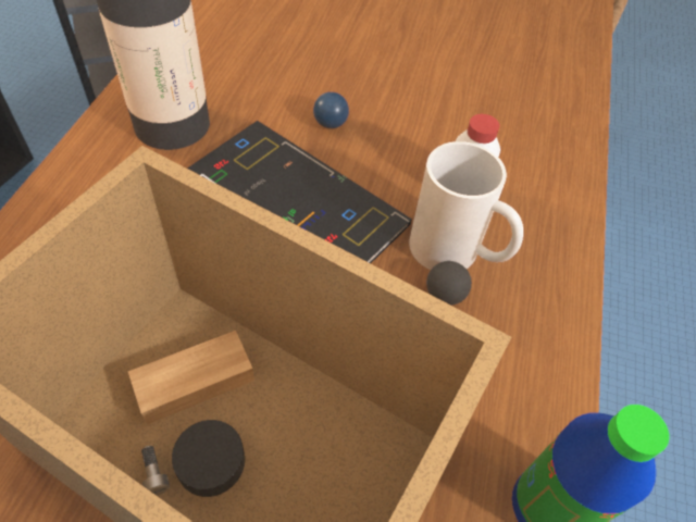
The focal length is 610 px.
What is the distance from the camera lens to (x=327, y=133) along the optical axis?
727 mm

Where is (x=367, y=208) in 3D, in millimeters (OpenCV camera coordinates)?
(20, -56, 644)

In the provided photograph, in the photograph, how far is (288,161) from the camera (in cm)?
67.9

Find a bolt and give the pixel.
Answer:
(153, 473)

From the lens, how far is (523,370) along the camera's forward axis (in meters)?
0.55

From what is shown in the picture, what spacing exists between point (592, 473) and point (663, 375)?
3.650 ft

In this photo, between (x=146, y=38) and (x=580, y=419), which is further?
(x=146, y=38)

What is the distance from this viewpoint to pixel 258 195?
25.44 inches

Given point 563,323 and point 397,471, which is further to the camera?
point 563,323

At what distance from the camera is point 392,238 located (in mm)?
631

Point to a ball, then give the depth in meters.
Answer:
(331, 110), 0.698 meters

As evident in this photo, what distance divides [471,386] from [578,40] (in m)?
0.70

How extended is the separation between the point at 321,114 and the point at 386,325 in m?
0.36

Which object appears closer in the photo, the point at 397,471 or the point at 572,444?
the point at 572,444

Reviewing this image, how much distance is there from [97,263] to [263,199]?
0.23m

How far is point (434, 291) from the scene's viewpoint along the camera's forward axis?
0.57 metres

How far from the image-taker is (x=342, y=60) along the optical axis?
0.81 metres

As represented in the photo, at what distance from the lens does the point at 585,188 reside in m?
0.70

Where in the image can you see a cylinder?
(208, 458)

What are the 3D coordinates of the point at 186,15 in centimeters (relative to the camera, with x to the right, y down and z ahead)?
(-15.8, -24.0, 59.3)
